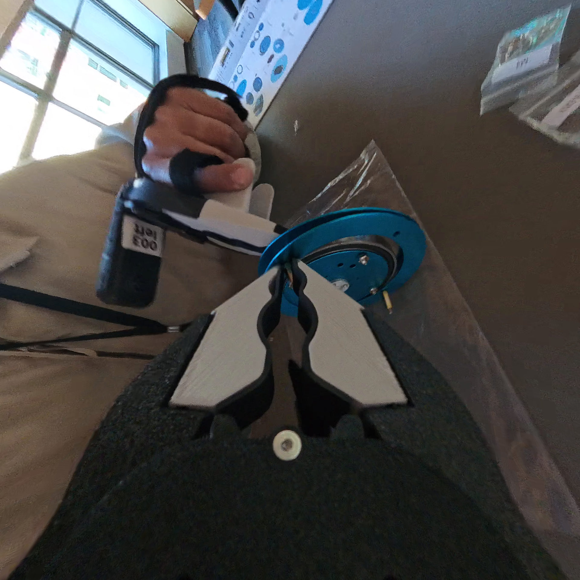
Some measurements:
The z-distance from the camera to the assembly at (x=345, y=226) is 13.5 centimeters.
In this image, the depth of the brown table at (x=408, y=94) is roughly 23.2 centimeters.
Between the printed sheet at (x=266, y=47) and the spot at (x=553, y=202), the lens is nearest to the spot at (x=553, y=202).
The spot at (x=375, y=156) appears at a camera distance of 24.7 centimeters.
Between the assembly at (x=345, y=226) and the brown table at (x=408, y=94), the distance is 19.7 centimeters.
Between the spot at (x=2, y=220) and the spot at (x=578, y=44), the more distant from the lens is the spot at (x=2, y=220).
